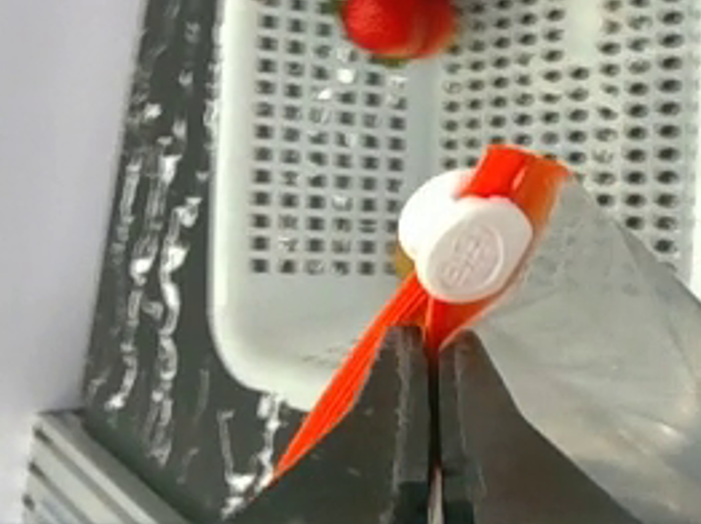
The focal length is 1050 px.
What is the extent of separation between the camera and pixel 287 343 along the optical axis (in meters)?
0.485

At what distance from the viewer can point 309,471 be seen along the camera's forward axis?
94mm

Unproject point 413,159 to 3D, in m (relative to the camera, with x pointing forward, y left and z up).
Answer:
(0.529, -0.032, 0.052)

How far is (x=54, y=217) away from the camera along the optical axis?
32.49 inches

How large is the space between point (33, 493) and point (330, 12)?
1.766 ft

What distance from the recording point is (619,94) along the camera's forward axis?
43.9 centimetres

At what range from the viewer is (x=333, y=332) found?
49.5 centimetres

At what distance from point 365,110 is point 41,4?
1.173 ft

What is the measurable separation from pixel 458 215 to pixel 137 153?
663 mm

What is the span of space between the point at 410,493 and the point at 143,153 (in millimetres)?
696

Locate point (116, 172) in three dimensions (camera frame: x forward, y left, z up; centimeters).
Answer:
(79.4, 17.2, 6.7)

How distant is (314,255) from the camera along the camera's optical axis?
0.510 meters

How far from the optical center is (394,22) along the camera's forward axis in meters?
0.456

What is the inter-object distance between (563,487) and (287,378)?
367mm

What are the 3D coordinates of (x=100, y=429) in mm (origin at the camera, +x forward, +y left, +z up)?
(803, 183, -123)

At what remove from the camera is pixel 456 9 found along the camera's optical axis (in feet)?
1.693

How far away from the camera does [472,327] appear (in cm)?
14.1

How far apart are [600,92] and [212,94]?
1.044 ft
